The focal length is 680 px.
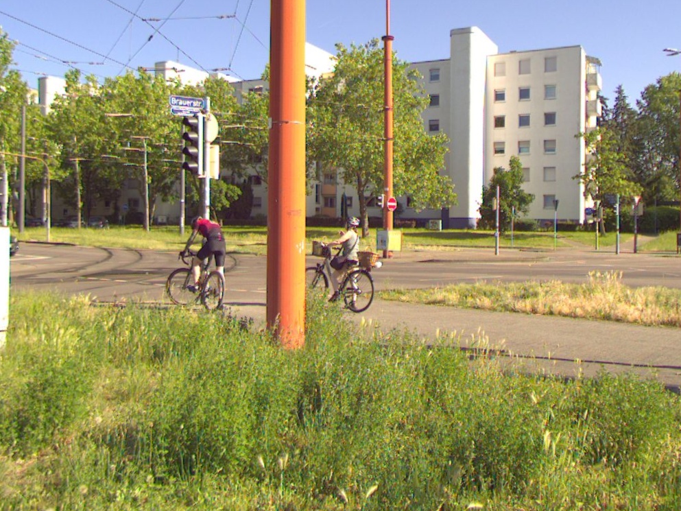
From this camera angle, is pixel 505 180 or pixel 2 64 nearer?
pixel 2 64

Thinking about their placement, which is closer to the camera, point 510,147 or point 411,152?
point 411,152

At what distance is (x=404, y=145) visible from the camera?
56.2 metres

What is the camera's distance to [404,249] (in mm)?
33943

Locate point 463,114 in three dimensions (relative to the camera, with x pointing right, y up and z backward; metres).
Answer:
(12.89, 14.19, -70.24)

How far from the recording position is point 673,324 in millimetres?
10285

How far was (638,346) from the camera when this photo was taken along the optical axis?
8394 mm

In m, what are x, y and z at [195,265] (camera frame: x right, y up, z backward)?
(-2.61, -0.16, -12.09)

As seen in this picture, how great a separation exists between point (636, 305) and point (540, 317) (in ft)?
6.10

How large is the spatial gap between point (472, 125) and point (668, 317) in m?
61.9

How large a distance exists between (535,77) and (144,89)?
1612 inches

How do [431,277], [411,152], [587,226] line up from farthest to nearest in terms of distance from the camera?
[587,226] → [411,152] → [431,277]

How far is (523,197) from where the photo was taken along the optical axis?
5991cm

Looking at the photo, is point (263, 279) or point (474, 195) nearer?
point (263, 279)

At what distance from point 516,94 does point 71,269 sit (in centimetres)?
5988

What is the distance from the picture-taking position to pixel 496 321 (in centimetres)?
1020

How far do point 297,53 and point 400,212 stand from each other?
71.2m

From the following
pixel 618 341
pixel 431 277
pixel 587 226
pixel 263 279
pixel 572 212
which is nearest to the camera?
pixel 263 279

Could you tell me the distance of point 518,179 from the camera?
7209 cm

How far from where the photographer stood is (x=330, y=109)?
182ft

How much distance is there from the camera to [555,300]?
11.9m

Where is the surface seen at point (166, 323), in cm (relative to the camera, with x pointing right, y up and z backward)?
(-201, -75, -780)

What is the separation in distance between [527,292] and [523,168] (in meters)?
62.2
